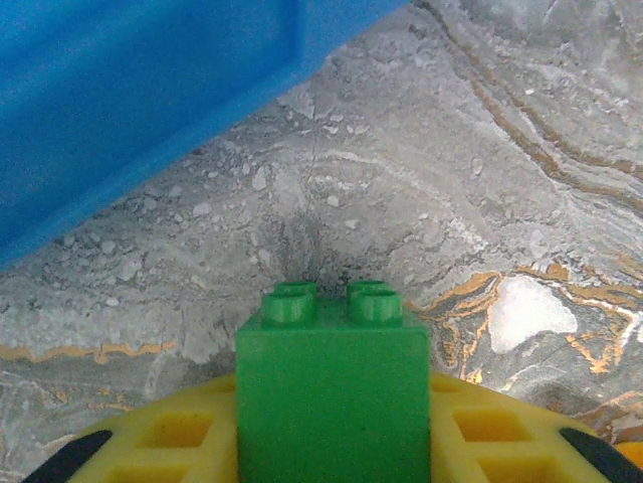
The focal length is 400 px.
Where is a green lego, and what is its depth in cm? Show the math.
Position in the image: (334, 371)
Edge pixels: (237, 381), (427, 381)
Span in pixels = 427 - 237 = 190 px
Actual span: about 3.2 cm
Distance = focal length * actual span / span in pixels = 400 * 3.2 / 190 = 6.7 cm
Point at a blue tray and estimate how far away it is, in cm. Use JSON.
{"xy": [115, 86], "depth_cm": 5.3}
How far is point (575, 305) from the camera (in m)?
0.095
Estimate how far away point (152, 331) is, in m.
0.095
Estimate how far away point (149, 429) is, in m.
0.064
